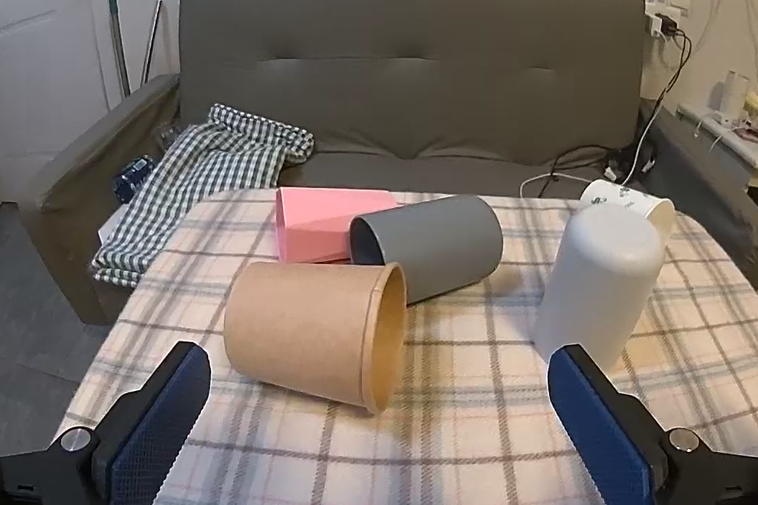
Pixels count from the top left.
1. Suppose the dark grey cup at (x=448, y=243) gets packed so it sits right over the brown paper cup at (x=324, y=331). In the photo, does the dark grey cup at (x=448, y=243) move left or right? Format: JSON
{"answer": "left"}
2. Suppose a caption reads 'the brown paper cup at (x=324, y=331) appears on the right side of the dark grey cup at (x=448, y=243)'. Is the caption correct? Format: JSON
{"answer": "no"}
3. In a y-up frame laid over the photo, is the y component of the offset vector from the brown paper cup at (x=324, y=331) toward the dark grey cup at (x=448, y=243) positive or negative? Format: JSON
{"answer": "positive"}
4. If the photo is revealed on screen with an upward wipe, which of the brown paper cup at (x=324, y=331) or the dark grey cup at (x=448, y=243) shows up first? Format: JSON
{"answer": "the brown paper cup"}
